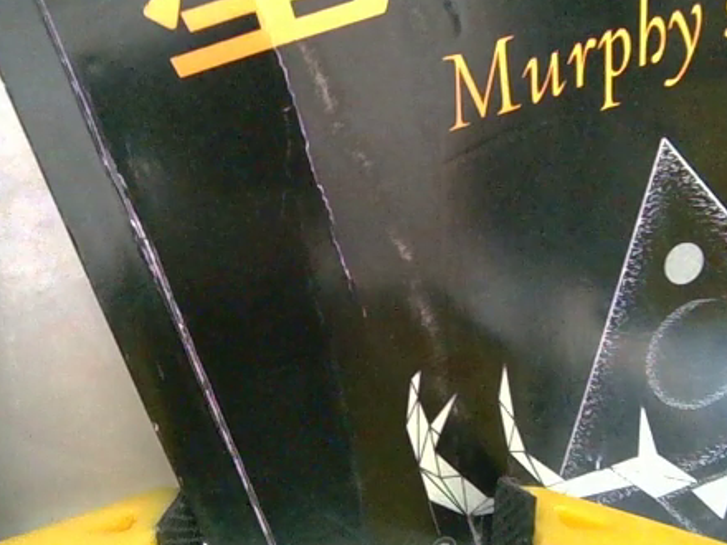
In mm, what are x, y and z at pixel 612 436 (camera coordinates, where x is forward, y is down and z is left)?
(97, 24, -37)

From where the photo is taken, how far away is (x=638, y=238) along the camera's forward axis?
0.290ft

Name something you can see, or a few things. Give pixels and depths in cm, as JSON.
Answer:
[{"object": "book", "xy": [468, 213], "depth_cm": 8.1}]

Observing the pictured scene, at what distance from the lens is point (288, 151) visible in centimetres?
7.4

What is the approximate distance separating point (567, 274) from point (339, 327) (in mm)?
31

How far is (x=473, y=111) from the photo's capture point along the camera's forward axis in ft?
0.25

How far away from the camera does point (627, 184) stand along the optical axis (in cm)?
8.6

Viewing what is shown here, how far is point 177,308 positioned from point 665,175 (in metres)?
0.07

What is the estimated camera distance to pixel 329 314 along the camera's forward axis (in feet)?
0.26

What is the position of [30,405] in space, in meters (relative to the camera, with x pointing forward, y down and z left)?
(0.087, 0.018, 0.046)

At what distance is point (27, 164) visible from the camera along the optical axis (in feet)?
0.26

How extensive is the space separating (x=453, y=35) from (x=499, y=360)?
0.138 feet

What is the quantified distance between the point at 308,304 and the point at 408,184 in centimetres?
1.9

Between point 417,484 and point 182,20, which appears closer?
point 182,20

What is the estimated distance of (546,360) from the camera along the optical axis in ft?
0.30

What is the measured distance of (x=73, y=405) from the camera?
0.09 metres
